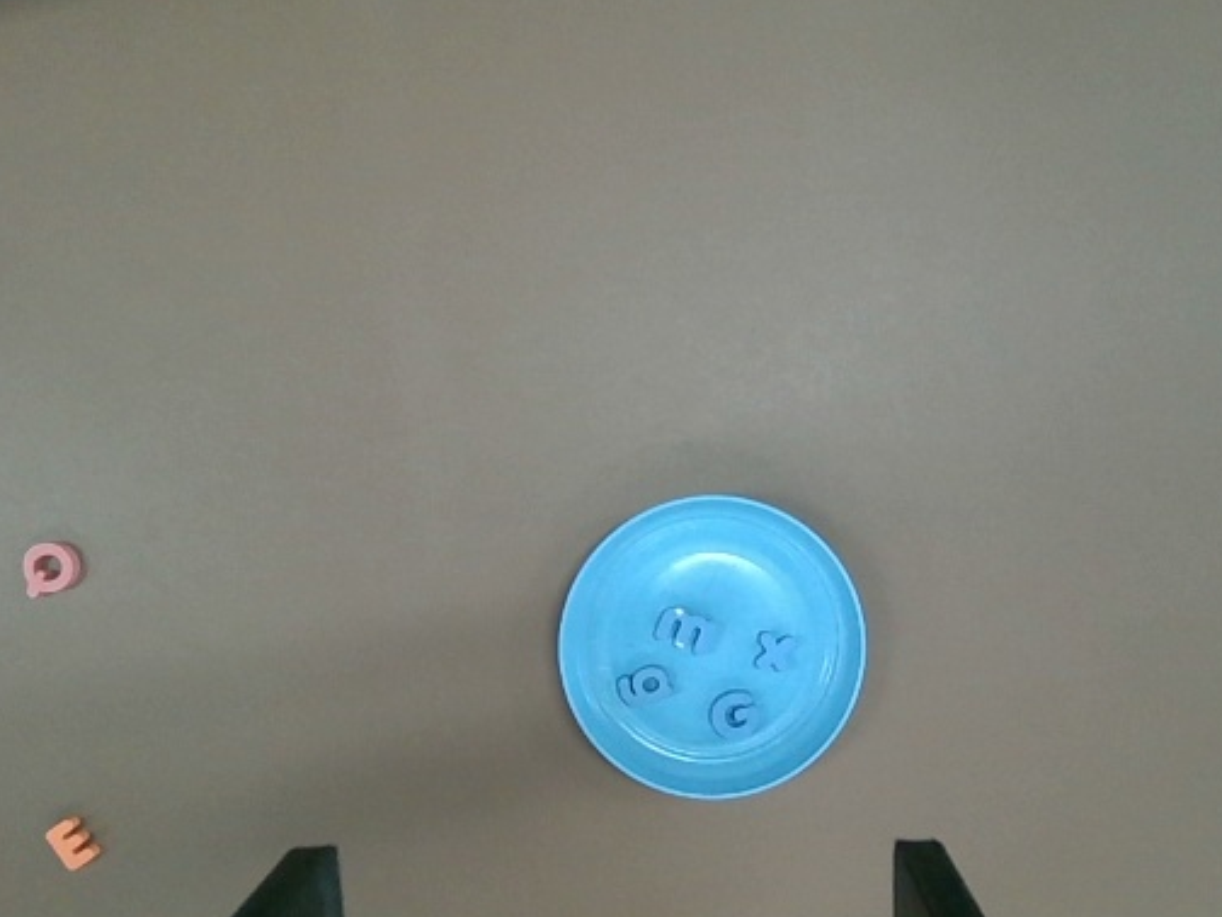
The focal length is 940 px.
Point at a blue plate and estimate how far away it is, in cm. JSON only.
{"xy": [714, 636], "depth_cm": 62.4}
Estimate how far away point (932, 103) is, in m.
0.612
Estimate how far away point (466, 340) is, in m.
0.615
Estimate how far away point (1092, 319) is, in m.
0.622
